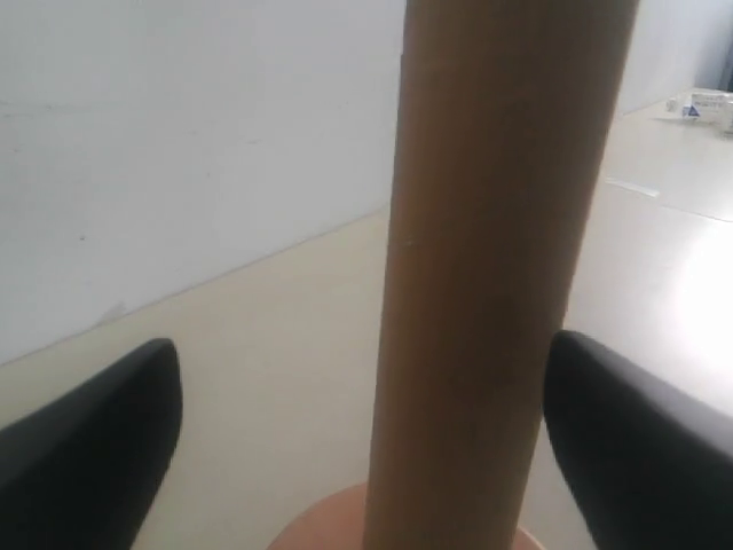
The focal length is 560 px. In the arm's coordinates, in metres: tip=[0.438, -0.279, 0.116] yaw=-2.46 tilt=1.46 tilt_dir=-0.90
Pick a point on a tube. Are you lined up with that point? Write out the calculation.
Tube: pixel (498, 275)
Spot straight below the gripper: below the image
Gap right in the image: about 0.028 m
Gap up in the image: about 0.019 m
Image right, in the arm's axes = (cos(yaw), sin(yaw)) = (cos(-2.46), sin(-2.46)) = (-0.777, -0.630)
Image up, in the arm's axes = (-sin(yaw), cos(yaw)) = (0.630, -0.777)
Move = gap right * image right + gap up * image up = 0.028 * (-0.777, -0.630) + 0.019 * (0.630, -0.777) = (-0.010, -0.032) m
New position = tip + move = (0.438, -0.279) + (-0.010, -0.032) = (0.428, -0.311) m
Distance to move = sqrt((-0.010)^2 + (-0.032)^2) = 0.034 m
Lined up (within 0.02 m)? 0.034 >= 0.02, so no
